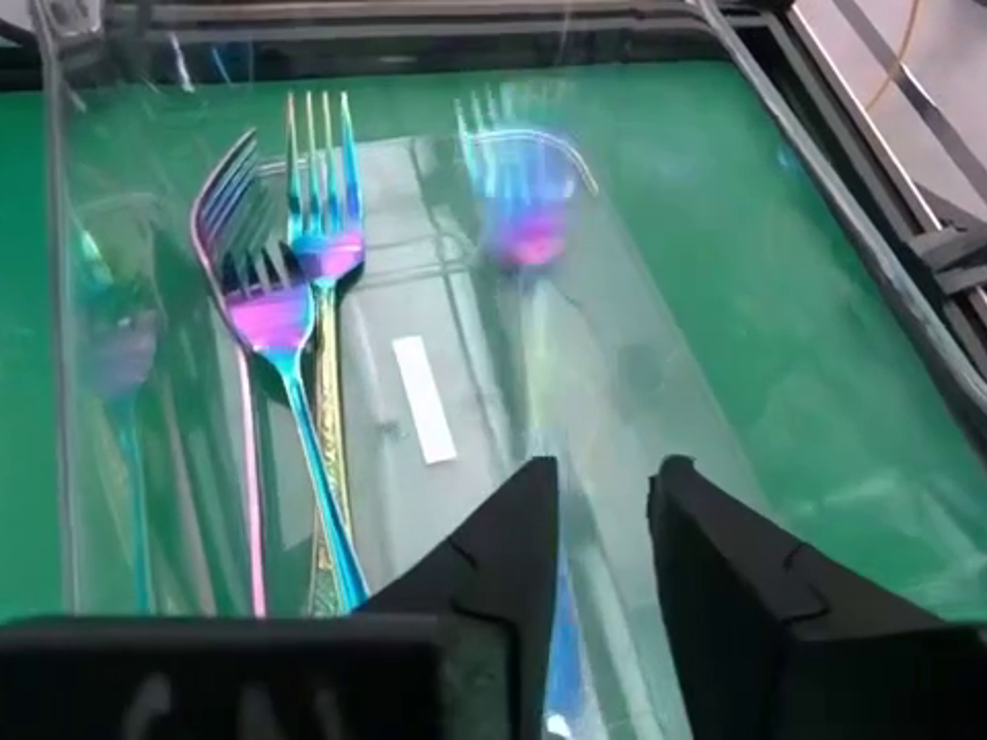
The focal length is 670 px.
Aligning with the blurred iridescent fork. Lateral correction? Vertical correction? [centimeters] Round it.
2 centimetres left, 3 centimetres up.
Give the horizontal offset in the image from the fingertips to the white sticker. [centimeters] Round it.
5 centimetres left.
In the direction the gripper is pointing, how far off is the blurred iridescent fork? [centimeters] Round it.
Approx. 16 centimetres.
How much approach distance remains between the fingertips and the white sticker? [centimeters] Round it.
Approx. 9 centimetres.
